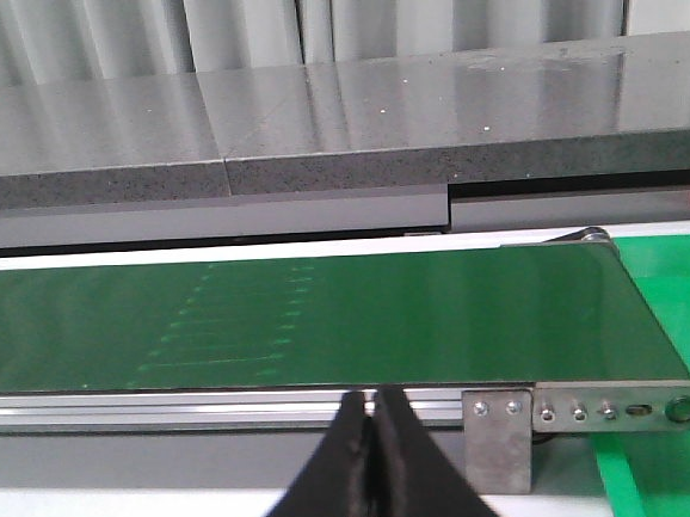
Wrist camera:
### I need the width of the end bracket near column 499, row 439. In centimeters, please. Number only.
3.3

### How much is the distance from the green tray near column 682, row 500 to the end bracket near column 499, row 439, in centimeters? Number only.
9.7

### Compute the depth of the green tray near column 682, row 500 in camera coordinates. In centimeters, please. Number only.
30.0

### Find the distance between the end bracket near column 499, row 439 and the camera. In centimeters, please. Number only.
30.1

